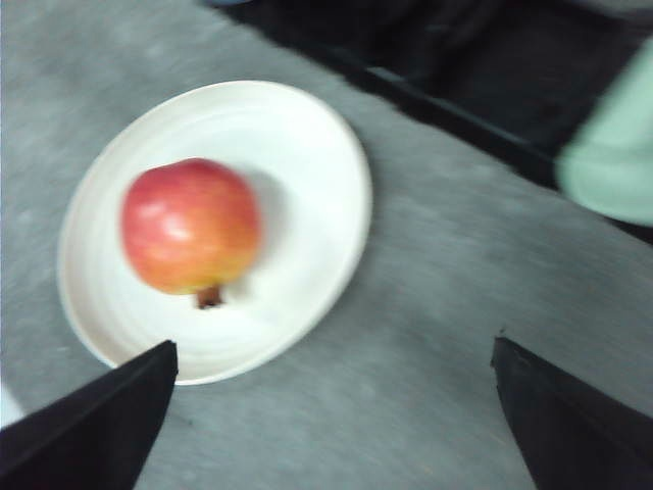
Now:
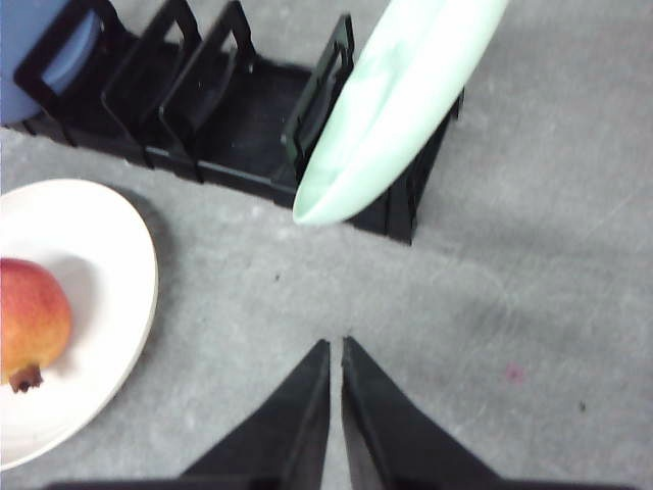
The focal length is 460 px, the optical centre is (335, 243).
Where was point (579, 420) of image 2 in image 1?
out of view
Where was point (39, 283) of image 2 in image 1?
[247, 197]
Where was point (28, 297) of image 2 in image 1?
[237, 211]
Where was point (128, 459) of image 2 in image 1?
[295, 407]
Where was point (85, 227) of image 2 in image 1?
[285, 142]
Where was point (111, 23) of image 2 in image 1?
out of view
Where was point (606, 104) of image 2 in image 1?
out of view
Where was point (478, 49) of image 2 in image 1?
out of view
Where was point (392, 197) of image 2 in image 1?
out of view
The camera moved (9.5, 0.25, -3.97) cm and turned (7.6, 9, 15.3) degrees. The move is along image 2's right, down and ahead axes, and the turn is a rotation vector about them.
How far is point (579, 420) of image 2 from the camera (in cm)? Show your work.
In image 1: out of view, so can't triangulate
Estimated depth ~ 24.9 cm
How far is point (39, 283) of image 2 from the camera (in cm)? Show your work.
In image 1: (247, 197)
Lens distortion: small
Corrected for the turn = (247, 197) rotated by (-7.6, -9, -15.3) degrees = (169, 293)
Parallax in x = 169 - 39 = 130 px
Pixels from centre = 169 - 335 = -166 px
Depth = (focal length * move right - pixels from centre * move ahead) / parallax = (460 * 9.5 - (-166) * (-3.97)) / 130 = (4370 - 659.02) / 130 = 3710.98 / 130 = 28.5 cm
